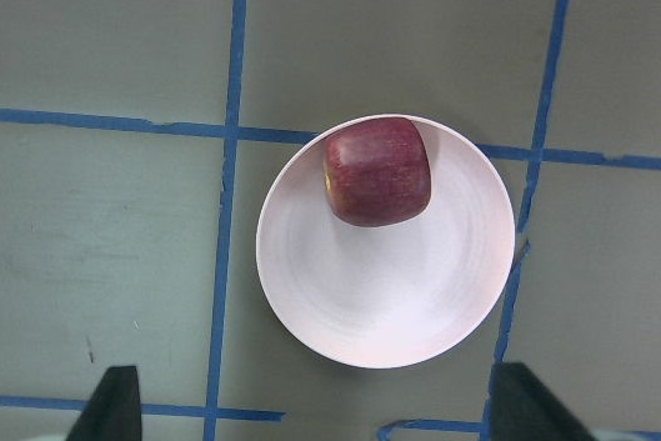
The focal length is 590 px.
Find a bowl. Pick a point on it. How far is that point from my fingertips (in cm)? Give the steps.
Where the fingertips would meet: pixel (313, 381), depth ≈ 15.9 cm
Bowl: pixel (390, 296), depth ≈ 47.5 cm
Ahead = object depth - fingertip depth = 47.5 - 15.9 = 31.6 cm
Right of the fingertips ≈ 8.5 cm
Down from the fingertips ≈ 0.8 cm
Straight-line distance = sqrt(ahead^2 + right^2 + down^2) = sqrt(31.6^2 + 8.5^2 + 0.8^2) = 32.7 cm
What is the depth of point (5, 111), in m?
0.440
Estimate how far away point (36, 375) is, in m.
0.486
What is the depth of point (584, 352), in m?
0.497
